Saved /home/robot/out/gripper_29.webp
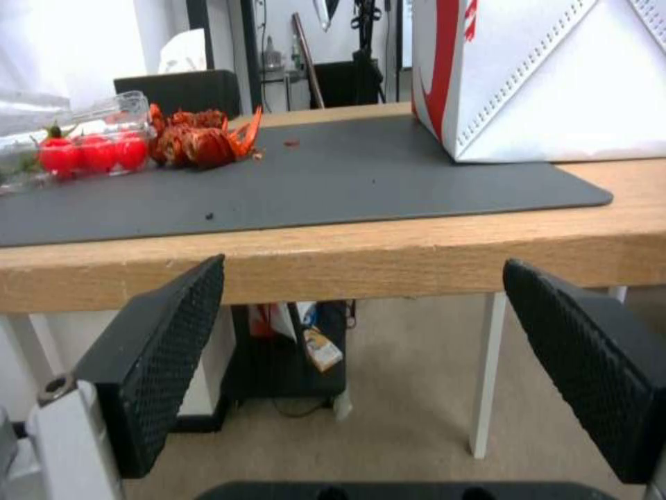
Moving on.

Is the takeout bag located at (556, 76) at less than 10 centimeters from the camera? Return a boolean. false
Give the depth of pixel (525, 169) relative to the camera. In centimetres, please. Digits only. 26.4
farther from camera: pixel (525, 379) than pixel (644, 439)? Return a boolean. true
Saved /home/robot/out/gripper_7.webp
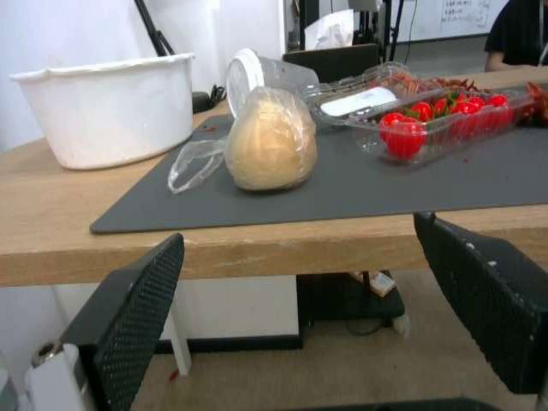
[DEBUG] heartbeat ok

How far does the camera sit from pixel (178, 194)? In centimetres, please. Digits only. 26.0
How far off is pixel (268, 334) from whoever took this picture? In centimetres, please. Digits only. 109.9
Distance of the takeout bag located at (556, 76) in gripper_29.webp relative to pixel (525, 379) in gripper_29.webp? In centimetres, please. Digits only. 113.0
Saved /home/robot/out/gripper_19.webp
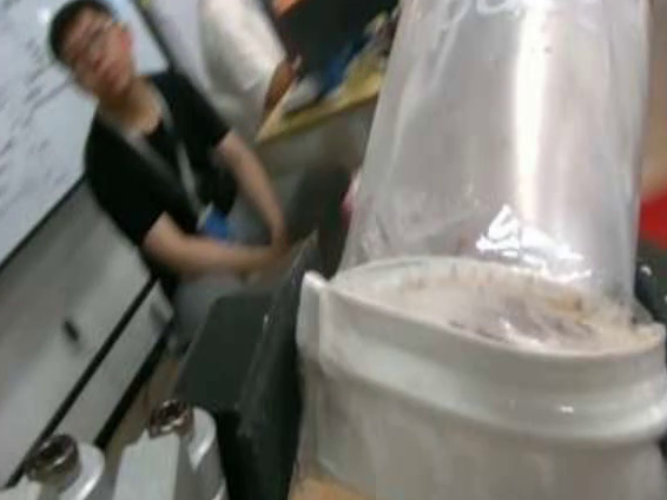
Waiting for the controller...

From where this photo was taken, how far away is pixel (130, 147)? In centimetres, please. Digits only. 164.4
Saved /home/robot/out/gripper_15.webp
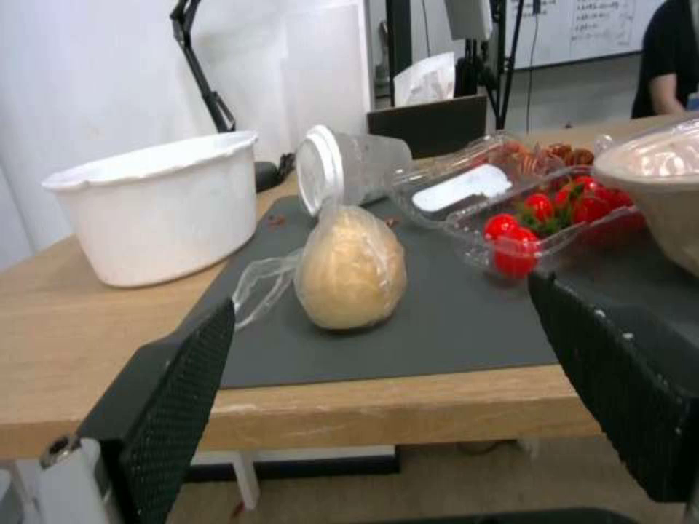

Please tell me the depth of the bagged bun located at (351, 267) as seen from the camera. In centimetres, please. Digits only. 23.6
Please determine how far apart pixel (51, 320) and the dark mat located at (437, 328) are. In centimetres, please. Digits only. 36.6
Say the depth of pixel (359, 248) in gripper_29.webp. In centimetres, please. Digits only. 17.6
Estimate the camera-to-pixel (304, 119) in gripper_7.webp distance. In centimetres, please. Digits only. 23.1
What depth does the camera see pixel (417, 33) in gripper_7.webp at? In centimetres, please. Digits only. 227.4
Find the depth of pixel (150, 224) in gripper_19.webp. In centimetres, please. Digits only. 170.0
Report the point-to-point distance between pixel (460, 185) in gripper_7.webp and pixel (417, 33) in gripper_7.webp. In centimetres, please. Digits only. 254.0
